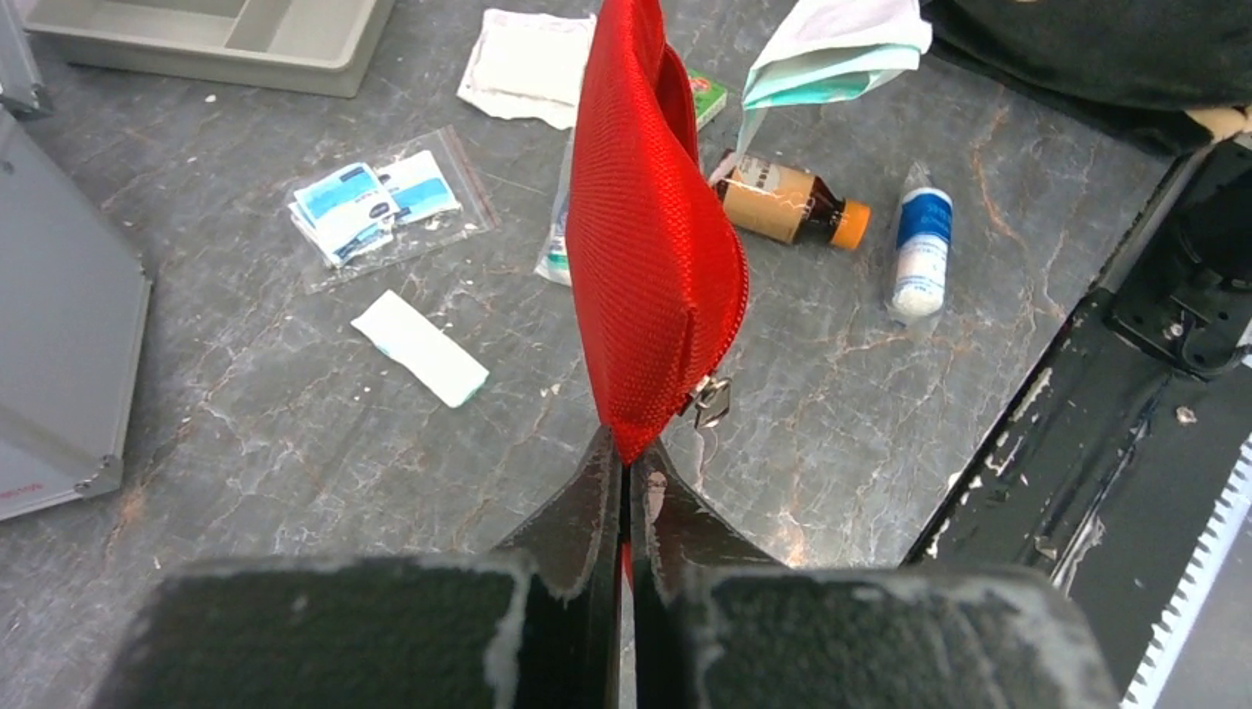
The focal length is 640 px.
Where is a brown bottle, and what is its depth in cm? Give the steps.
Pixel: (789, 200)
Endpoints: (776, 241), (800, 170)
Apparent span = √((800 − 776)² + (241 − 170)²) = 75 px
True span ≈ 4.5 cm
Distance = focal length × true span ÷ apparent span = 640 × 4.5 ÷ 75 = 38.4 cm
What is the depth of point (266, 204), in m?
0.423
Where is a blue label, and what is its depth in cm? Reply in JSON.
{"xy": [922, 251], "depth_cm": 38.9}
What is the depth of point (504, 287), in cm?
40.4
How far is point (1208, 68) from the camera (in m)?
0.421
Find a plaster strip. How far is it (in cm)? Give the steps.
Pixel: (420, 347)
Endpoints: (404, 367), (437, 328)
Apparent span = √((437 − 404)² + (367 − 328)²) = 51 px
True span ≈ 3.0 cm
Distance = focal length × true span ÷ apparent span = 640 × 3.0 ÷ 51 = 37.6 cm
